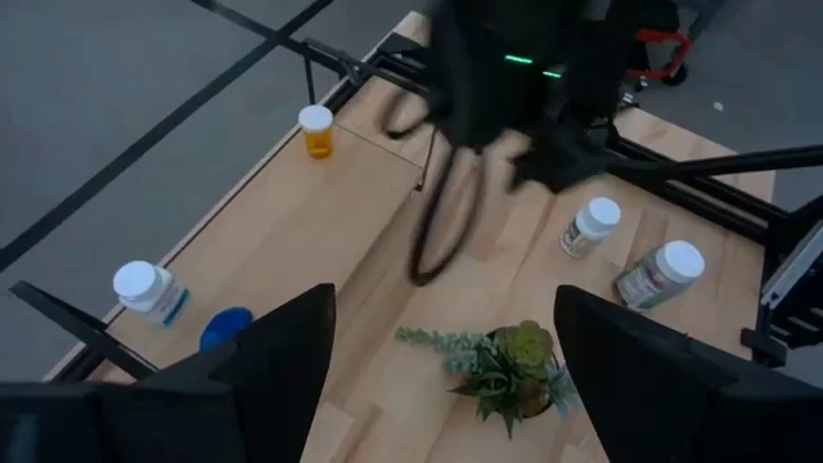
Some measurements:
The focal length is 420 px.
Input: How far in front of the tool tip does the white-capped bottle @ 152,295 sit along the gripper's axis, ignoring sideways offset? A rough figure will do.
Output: 28 centimetres
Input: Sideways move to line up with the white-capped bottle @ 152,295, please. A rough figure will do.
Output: left by 28 centimetres
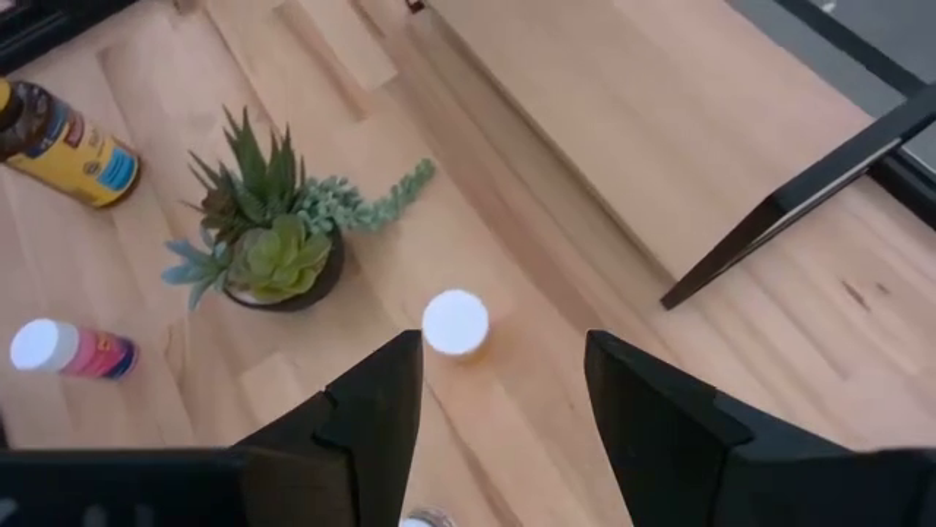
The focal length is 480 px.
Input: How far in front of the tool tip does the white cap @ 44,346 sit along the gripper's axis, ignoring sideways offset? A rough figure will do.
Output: 21 centimetres
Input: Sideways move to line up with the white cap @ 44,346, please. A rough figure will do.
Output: left by 32 centimetres
